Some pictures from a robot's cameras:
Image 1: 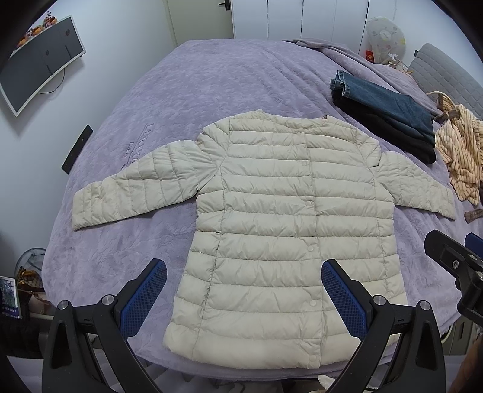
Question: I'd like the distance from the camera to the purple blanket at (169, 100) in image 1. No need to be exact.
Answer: 55 cm.

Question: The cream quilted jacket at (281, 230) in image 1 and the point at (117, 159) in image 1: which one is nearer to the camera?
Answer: The cream quilted jacket at (281, 230) in image 1.

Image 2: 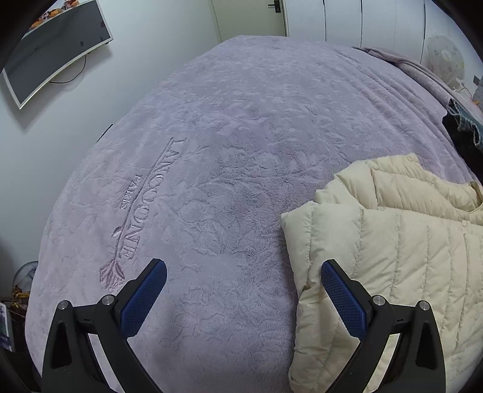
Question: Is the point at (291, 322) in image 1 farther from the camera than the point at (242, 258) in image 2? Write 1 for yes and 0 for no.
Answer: 1

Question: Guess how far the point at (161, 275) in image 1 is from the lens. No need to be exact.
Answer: 10 cm.

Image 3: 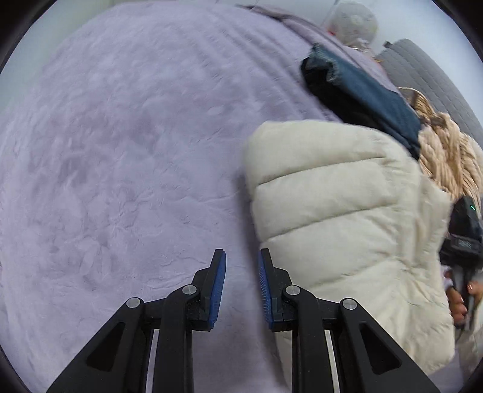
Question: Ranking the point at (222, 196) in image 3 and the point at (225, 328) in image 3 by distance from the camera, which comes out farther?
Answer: The point at (222, 196) in image 3.

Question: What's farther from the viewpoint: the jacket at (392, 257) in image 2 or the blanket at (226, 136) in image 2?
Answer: The blanket.

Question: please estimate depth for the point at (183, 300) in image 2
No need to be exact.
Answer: 15 cm.

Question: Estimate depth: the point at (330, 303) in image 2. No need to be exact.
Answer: 10 cm.

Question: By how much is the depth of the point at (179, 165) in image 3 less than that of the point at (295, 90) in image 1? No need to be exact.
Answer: 32 cm.

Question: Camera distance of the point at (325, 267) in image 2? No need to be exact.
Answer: 11 cm.

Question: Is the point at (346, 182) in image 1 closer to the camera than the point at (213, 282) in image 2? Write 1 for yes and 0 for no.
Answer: 0

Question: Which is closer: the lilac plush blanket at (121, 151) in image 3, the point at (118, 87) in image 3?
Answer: The lilac plush blanket at (121, 151) in image 3.

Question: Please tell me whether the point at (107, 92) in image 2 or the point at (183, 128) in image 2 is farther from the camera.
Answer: The point at (107, 92) in image 2.

